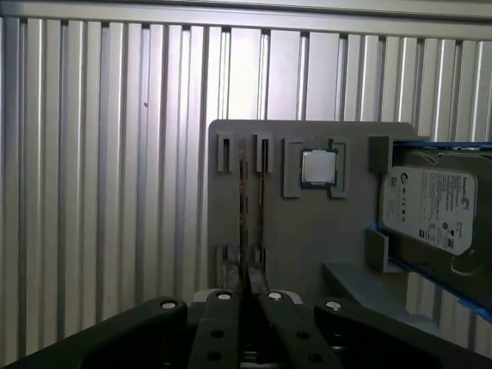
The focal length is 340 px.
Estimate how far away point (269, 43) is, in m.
0.337
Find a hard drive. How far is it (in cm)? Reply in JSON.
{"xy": [435, 201], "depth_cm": 25.7}
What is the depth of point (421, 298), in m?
0.356
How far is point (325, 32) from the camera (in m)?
0.338
